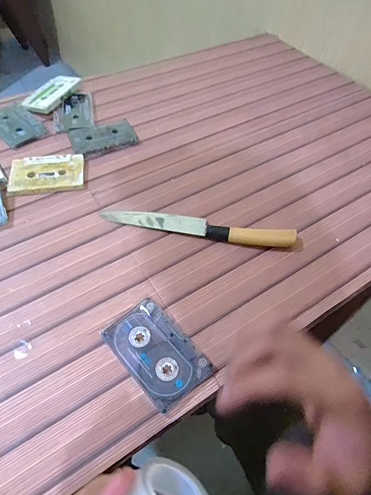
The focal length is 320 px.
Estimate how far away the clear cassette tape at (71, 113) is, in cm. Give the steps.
Edge pixels: (53, 113), (94, 113)
Actual span across the view ≈ 6.9 cm
Span in pixels = 94 − 53 = 41 px
Depth = focal length × actual span / span in pixels = 320 × 6.9 / 41 = 53.9 cm
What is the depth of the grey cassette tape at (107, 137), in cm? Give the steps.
Edge pixels: (71, 145), (135, 132)
Actual span across the view ≈ 10.4 cm
Span in pixels = √((135 − 71)² + (145 − 132)²) = 65 px
Depth = focal length × actual span / span in pixels = 320 × 10.4 / 65 = 51.2 cm
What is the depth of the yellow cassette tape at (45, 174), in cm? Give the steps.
Edge pixels: (8, 177), (84, 171)
Actual span across the view ≈ 10.8 cm
Span in pixels = √((84 − 8)² + (177 − 171)²) = 76 px
Depth = focal length × actual span / span in pixels = 320 × 10.8 / 76 = 45.5 cm
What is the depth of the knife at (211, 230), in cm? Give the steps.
Edge pixels: (100, 215), (296, 241)
Actual span across the view ≈ 25.0 cm
Span in pixels = √((296 − 100)² + (241 − 215)²) = 198 px
Depth = focal length × actual span / span in pixels = 320 × 25.0 / 198 = 40.4 cm
